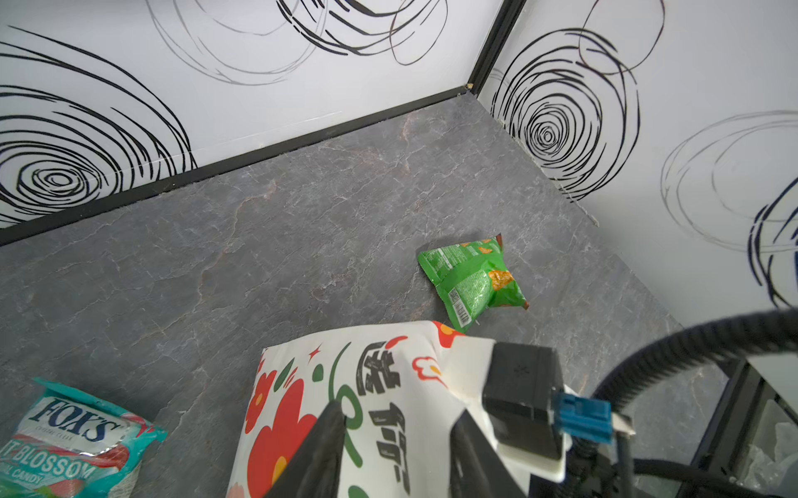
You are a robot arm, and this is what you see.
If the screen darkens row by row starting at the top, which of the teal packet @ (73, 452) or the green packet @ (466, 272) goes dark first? the green packet
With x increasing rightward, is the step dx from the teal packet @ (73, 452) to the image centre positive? yes
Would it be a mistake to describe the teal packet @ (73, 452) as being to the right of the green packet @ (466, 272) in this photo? yes
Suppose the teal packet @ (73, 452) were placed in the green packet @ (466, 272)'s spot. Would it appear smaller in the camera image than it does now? yes
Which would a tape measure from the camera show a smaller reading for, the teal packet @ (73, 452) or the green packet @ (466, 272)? the teal packet
